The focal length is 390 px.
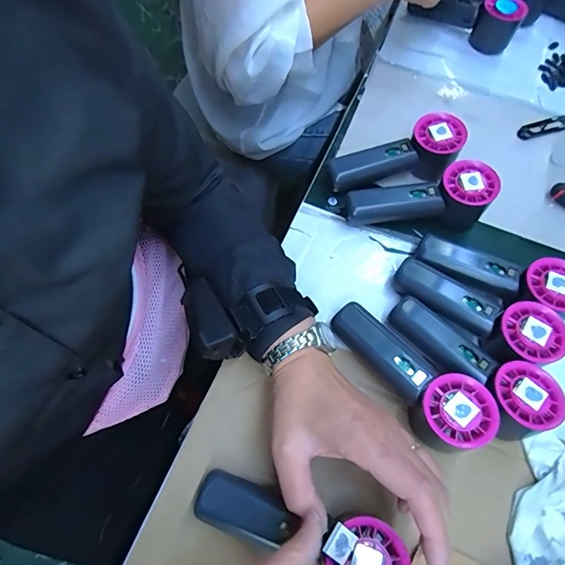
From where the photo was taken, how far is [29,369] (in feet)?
0.736

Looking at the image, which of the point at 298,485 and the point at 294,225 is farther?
the point at 294,225

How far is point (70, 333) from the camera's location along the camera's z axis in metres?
0.239

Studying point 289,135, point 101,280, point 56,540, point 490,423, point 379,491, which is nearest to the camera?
point 101,280

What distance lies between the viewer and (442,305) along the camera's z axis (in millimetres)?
379

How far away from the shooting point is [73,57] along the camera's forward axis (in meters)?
0.201

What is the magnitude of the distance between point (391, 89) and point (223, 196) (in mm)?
307

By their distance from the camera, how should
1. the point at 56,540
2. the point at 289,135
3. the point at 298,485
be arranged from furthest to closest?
the point at 289,135 > the point at 56,540 > the point at 298,485

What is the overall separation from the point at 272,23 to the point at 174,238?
0.287 meters

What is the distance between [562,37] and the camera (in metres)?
0.604

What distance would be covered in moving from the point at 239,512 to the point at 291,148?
57.0 centimetres

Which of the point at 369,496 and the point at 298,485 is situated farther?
the point at 369,496

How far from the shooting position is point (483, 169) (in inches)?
16.33

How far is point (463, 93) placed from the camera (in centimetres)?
54.5

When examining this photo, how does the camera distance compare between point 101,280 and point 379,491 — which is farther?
point 379,491

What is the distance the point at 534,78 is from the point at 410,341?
472 millimetres

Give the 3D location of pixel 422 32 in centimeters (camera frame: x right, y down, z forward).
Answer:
(21.1, -37.7, 59.3)

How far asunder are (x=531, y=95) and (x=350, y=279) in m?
0.404

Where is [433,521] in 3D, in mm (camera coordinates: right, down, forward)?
(90, 142, 234)

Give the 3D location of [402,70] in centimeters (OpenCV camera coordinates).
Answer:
(16.6, -29.4, 54.6)

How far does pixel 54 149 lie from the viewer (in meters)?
0.204

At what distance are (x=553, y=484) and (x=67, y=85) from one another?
449 millimetres

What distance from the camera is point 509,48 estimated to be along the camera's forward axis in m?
0.594
